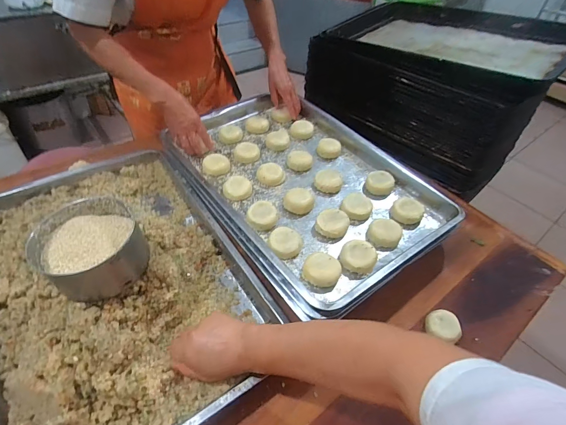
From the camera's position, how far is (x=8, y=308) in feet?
1.671

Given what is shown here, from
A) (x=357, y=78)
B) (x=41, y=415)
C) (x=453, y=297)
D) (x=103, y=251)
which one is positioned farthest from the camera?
(x=357, y=78)

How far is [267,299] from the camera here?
52.3 cm

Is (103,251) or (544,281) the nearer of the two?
(103,251)

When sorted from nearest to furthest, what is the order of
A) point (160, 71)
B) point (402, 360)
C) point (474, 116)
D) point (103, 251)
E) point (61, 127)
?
point (402, 360), point (103, 251), point (474, 116), point (160, 71), point (61, 127)

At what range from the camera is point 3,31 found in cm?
125.9

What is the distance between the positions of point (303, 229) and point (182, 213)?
0.893 feet

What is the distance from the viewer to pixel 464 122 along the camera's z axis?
2.525 feet

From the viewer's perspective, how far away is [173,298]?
1.654 feet

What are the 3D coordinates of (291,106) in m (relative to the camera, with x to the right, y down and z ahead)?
(0.023, -0.280, 0.856)

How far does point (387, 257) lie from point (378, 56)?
60.5 centimetres

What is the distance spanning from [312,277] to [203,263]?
0.709 ft

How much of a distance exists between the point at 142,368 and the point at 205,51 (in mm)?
818

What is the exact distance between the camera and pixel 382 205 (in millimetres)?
696

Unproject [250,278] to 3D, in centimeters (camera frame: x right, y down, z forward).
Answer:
(-5.5, 11.1, 54.7)

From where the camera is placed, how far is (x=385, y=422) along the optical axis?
431 millimetres

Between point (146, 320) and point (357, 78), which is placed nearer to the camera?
point (146, 320)

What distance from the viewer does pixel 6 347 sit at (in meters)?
0.472

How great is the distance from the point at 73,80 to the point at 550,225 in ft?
8.171

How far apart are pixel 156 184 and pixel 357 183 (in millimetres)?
462

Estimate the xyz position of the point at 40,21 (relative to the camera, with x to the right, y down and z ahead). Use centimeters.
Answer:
(-96.4, -75.9, 128.9)

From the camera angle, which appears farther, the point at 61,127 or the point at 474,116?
the point at 61,127

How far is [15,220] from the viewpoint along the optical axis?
0.642 m
